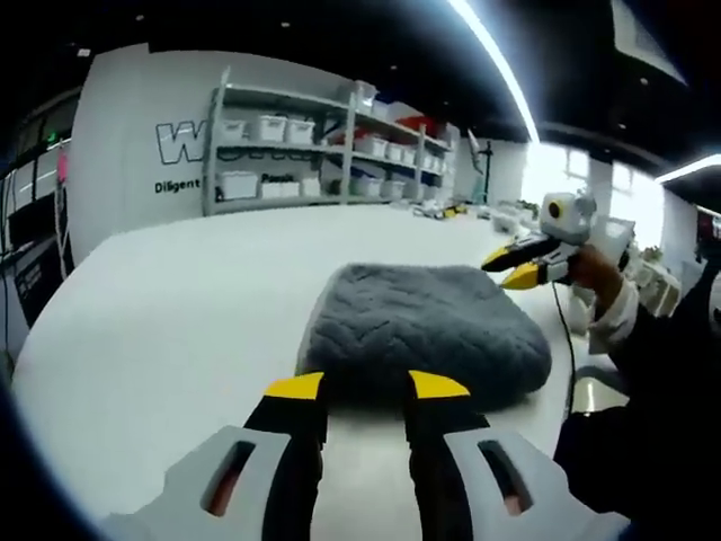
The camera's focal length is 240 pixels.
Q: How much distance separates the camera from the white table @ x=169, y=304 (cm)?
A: 23.9cm
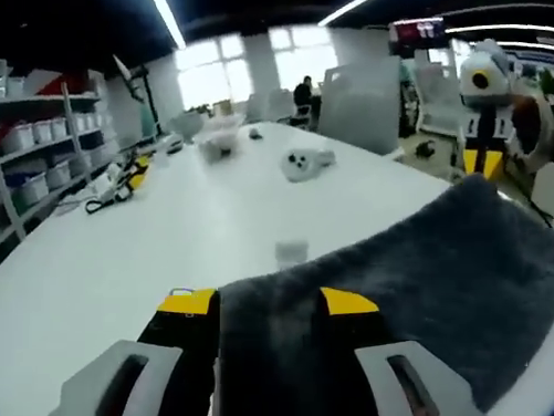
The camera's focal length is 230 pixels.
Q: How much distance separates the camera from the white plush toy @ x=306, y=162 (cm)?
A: 44.8cm
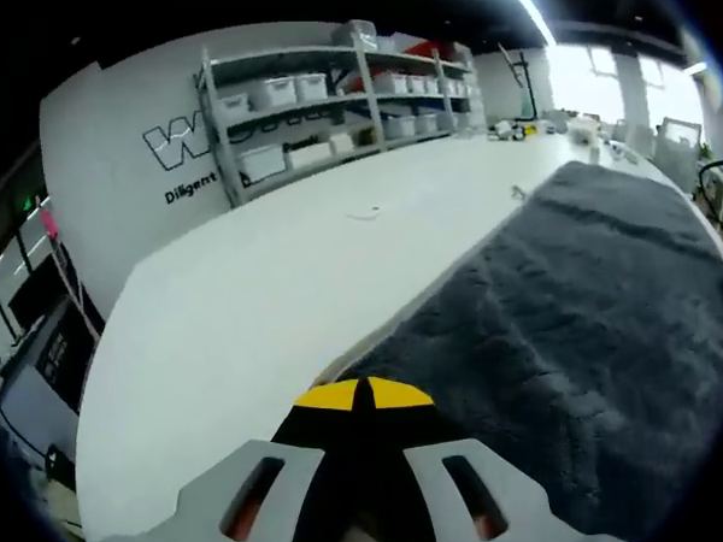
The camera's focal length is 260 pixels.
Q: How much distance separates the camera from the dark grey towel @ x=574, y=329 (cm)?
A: 10.6cm
